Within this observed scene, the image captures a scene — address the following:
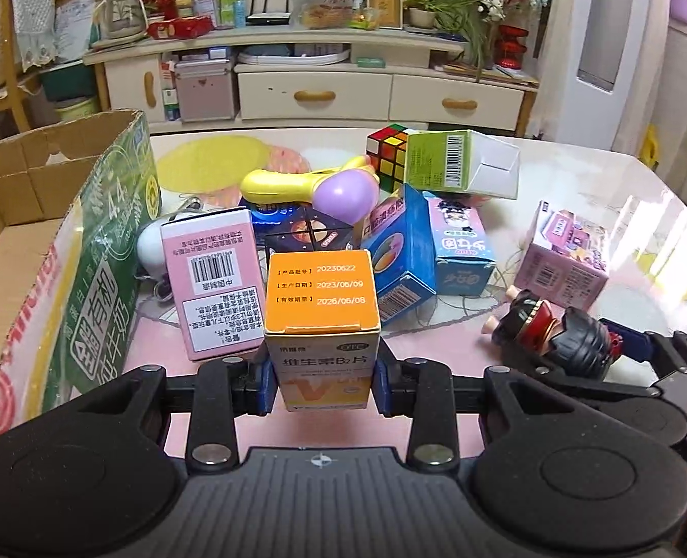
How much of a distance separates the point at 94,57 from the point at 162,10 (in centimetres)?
31.5

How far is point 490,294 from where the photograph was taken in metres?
0.250

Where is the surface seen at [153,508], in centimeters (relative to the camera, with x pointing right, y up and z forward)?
(-2.9, -3.7, 4.7)

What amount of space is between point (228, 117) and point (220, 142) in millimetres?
928

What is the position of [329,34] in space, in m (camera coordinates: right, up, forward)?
(-0.036, 0.749, 1.016)

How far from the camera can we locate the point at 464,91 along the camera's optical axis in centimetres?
109.5

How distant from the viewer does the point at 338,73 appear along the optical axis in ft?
3.542

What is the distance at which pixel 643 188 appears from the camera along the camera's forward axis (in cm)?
39.2

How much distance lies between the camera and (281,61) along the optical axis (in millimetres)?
1081

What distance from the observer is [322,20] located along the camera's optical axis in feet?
3.392

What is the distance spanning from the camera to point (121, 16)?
1.014 meters

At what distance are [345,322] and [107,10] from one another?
1.627m

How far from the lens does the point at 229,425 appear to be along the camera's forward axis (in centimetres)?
7.0

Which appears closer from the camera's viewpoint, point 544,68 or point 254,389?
point 254,389

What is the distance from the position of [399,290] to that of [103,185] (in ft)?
0.579

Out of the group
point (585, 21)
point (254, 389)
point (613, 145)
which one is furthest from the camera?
point (613, 145)

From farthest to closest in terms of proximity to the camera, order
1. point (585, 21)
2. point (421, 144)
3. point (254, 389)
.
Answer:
point (585, 21)
point (421, 144)
point (254, 389)

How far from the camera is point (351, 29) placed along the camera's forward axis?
104.2 cm

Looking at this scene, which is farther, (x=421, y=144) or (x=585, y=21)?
(x=585, y=21)

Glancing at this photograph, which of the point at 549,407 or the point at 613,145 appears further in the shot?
the point at 613,145

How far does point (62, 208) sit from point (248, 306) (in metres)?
0.266

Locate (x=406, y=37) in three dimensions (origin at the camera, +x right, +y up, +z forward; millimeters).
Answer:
(201, 736, 1009)

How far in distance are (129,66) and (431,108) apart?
1.070m
